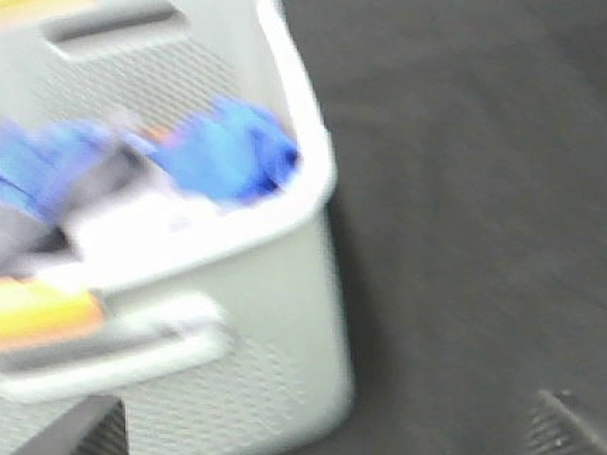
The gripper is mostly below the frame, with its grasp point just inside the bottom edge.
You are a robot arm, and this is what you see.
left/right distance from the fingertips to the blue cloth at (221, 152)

left 2.9 inches

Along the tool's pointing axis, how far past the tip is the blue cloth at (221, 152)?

about 16.8 inches

